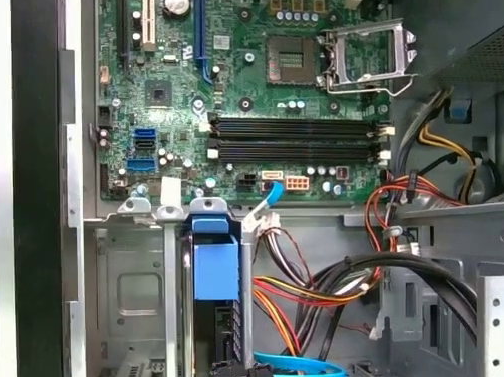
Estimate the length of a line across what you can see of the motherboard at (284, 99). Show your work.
True size ≈ 24.2 cm
Opposite edges: (98, 99), (388, 99)
Apparent size = 388 − 98 = 290 px
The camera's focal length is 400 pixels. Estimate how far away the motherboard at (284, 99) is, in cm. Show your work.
Depth = focal length × true size ÷ apparent size = 400 × 24.2 ÷ 290 = 33.4 cm
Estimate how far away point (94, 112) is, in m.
0.308
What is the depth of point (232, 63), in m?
0.326
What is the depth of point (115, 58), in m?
0.316
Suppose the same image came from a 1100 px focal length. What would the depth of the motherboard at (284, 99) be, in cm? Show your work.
Depth = focal length × true size ÷ apparent size = 1100 × 24.2 ÷ 290 = 91.8 cm
